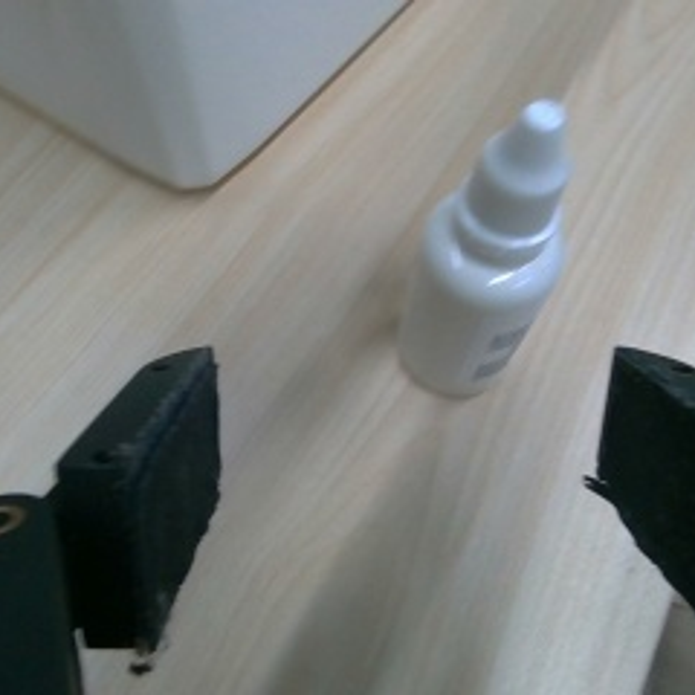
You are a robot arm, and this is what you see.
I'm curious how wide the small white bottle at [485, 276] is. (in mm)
28 millimeters
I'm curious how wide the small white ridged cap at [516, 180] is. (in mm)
15 millimeters
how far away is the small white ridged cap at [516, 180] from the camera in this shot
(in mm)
107 millimeters
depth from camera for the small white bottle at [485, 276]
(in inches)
4.8 inches
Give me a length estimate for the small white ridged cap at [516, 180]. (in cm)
2.5 centimeters
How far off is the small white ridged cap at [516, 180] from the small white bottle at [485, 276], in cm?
2.2 centimeters
